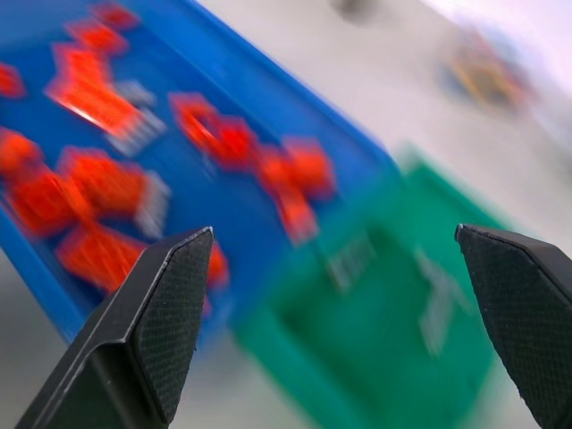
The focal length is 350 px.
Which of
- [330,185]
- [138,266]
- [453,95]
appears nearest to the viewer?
[138,266]

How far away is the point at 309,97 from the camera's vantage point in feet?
0.913

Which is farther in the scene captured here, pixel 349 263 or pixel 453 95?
pixel 453 95

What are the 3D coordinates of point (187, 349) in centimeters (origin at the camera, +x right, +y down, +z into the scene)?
(-2.1, 3.0, 7.9)

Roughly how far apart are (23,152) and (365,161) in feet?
0.762

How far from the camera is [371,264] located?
254 millimetres

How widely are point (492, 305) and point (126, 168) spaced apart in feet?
0.735

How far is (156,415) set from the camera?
0.218ft

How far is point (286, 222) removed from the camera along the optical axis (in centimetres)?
24.9

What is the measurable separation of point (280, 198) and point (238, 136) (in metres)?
0.059

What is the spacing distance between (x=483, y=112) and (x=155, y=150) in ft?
1.378

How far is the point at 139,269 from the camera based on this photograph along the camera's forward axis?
0.071 meters

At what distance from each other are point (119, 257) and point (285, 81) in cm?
18.5

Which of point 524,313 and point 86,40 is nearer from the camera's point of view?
point 524,313

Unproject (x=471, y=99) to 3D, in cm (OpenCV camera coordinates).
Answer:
(25.2, -15.2, 46.4)

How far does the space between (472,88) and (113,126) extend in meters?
0.435

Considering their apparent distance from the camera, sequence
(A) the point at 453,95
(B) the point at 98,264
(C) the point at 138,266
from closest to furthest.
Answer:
1. (C) the point at 138,266
2. (B) the point at 98,264
3. (A) the point at 453,95

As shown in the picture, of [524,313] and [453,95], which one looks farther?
[453,95]

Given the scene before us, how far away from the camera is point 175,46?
30.8 cm

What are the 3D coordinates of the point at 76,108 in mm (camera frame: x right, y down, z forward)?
(-149, -77, 254)

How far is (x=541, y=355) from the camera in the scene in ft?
0.225

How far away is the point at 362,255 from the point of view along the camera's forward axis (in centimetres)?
25.6

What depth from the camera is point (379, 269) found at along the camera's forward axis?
0.835 ft
